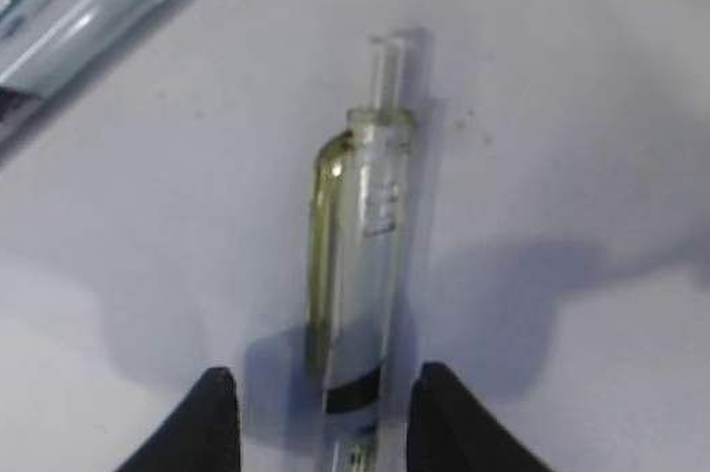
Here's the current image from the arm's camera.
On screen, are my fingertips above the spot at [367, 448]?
Yes.
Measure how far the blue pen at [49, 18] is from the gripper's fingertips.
7.4 cm.
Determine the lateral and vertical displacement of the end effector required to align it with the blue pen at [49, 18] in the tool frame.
Left 4.0 cm, then up 6.2 cm.
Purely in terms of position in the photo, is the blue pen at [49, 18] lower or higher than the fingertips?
Higher.
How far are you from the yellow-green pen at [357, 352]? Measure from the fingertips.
1.3 cm.
